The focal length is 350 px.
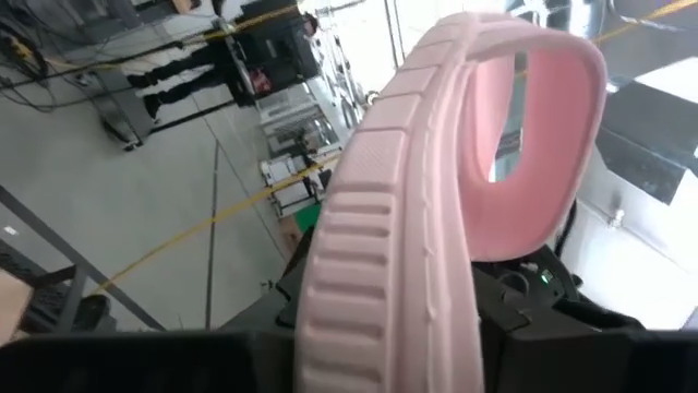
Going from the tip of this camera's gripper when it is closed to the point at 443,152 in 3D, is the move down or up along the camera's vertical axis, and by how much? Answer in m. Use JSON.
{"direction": "up", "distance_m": 0.029}

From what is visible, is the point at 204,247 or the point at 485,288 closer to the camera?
the point at 485,288

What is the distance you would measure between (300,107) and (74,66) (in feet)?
9.906

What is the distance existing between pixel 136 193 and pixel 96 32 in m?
1.048

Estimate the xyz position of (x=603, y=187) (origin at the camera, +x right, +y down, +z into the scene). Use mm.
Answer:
(1835, -92, 2551)

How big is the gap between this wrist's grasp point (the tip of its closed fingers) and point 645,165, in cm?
206.3

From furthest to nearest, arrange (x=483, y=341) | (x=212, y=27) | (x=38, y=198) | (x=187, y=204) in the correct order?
(x=187, y=204)
(x=212, y=27)
(x=38, y=198)
(x=483, y=341)

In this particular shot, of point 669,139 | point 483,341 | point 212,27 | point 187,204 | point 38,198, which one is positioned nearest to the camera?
point 483,341

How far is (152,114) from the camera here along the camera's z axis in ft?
9.706

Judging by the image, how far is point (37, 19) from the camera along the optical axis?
1947 mm

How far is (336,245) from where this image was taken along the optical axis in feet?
0.214

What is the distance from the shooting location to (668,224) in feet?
7.105

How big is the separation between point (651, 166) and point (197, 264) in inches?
121.01

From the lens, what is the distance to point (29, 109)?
184.8 cm

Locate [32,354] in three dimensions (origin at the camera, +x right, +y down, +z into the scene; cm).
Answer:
(-3.3, 1.6, 3.6)

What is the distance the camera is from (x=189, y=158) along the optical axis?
3589 millimetres

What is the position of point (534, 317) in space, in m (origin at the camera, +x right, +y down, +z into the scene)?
(0.033, 0.021, 0.063)

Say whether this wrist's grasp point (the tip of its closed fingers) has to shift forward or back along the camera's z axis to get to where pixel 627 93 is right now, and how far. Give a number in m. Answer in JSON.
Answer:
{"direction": "forward", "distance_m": 1.501}

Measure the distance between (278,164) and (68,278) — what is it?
4982mm

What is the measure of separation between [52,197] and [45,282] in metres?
2.042

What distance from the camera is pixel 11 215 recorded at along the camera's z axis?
1.550m

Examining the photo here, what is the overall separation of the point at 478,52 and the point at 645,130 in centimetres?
198.0

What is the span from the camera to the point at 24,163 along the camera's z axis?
1.703 meters

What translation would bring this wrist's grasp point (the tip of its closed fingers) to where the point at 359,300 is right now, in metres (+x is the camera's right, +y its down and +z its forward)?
(-0.009, -0.002, -0.050)

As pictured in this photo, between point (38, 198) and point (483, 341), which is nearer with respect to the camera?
point (483, 341)

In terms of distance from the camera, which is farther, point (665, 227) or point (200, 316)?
point (200, 316)

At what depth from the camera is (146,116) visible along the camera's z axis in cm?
285.2
